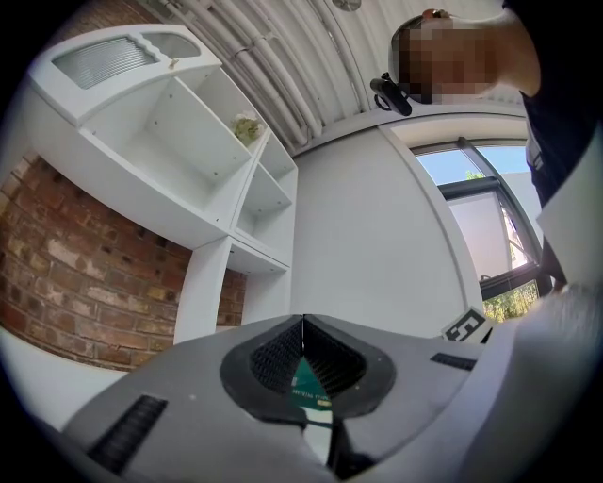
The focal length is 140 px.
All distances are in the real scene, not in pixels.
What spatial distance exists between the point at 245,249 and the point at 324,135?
1.650m

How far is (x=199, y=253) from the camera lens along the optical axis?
0.404 metres

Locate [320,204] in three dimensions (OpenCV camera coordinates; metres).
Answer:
(0.149, -0.300, 1.128)

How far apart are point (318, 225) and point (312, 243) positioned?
14.8cm

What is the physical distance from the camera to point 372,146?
1.151 meters

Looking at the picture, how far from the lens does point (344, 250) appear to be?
0.866 metres

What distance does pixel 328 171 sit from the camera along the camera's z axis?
1.275 m

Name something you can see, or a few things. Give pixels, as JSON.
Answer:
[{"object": "brick wall", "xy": [66, 284]}, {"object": "green pack", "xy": [308, 380]}]

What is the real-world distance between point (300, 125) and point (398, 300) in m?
1.985

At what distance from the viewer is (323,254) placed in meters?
0.925

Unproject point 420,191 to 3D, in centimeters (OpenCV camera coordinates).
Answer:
(79.1, -32.9, 76.3)

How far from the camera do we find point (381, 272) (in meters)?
0.707

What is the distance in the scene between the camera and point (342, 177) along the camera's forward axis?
45.31 inches

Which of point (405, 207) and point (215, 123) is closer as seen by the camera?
point (215, 123)

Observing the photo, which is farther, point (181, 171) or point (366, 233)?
point (366, 233)

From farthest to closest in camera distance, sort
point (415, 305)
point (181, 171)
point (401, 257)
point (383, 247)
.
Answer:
1. point (383, 247)
2. point (401, 257)
3. point (415, 305)
4. point (181, 171)

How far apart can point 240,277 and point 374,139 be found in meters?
1.713

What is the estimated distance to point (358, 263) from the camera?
2.585 feet
